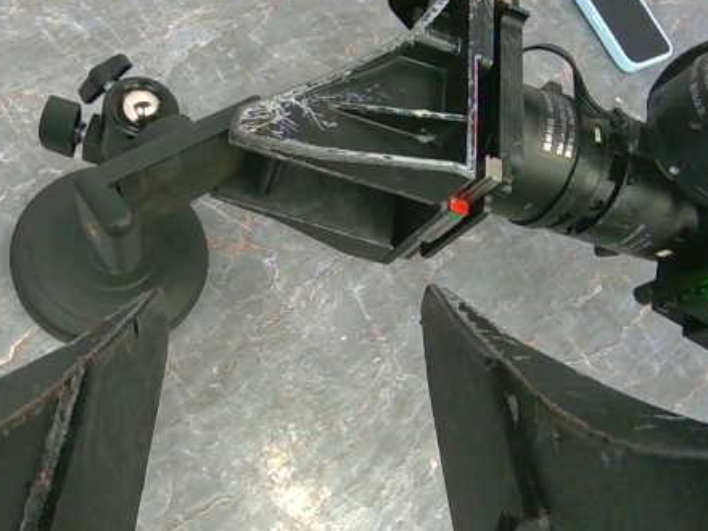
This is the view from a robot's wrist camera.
lens-to-spot at pixel (x=321, y=131) distance (cm)	21.3
depth of the spot at pixel (x=386, y=81) (cm)	23.0
the spot at pixel (x=428, y=234) observed depth (cm)	25.0
